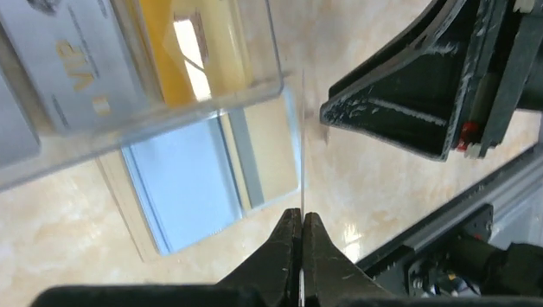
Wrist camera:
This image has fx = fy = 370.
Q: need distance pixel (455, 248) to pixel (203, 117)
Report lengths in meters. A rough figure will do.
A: roughly 0.40 meters
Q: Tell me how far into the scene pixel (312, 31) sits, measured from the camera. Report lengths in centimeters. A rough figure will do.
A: roughly 31 centimeters
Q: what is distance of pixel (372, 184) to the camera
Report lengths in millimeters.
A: roughly 399 millimeters
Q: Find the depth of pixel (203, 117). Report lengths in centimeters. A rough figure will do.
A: roughly 28 centimeters
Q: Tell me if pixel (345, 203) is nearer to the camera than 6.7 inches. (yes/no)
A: no
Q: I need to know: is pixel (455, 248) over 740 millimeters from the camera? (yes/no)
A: no
